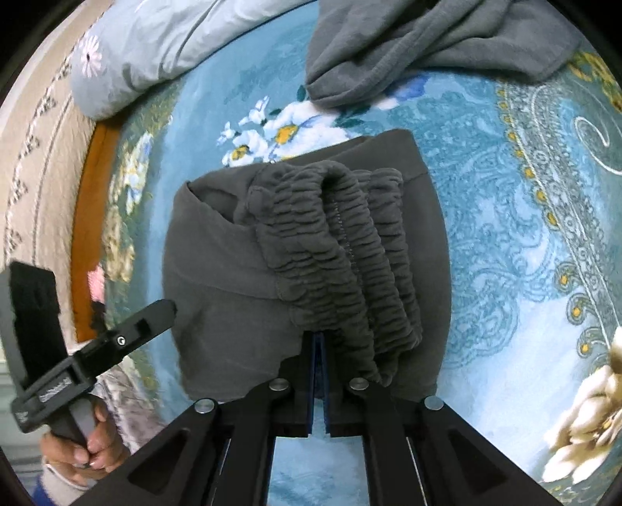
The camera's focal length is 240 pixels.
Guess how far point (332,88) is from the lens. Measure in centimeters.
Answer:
Around 14.8 centimeters.
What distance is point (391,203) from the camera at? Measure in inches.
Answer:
Approximately 4.5 inches.
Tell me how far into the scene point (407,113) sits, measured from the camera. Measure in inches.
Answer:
Estimated at 5.5 inches.
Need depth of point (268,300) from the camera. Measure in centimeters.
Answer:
Around 13.6 centimeters.
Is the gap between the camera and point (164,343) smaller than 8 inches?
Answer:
No.
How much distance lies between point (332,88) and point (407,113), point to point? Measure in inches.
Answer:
About 2.4 inches, straight-line.
